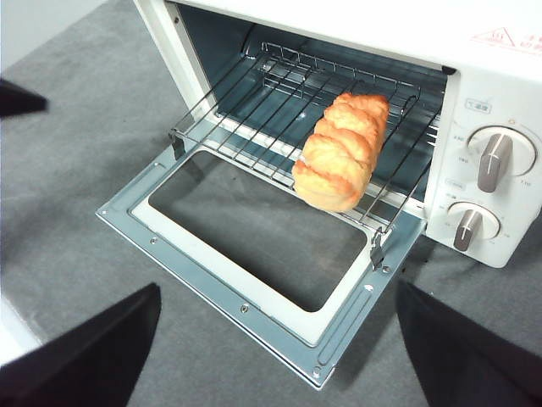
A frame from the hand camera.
To reach the bread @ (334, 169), the red-and-white warning sticker would have to move horizontally in the image, toward the left.
The displacement taking the bread @ (334, 169) to the oven @ (298, 273), expressed in the camera's left/right, up/down and forward/back, is 2.2 centimeters left, 9.5 centimeters down and 9.1 centimeters forward.
If the rack @ (286, 88) were picked up and set down at the red-and-white warning sticker, it would have traveled across the image to the right.
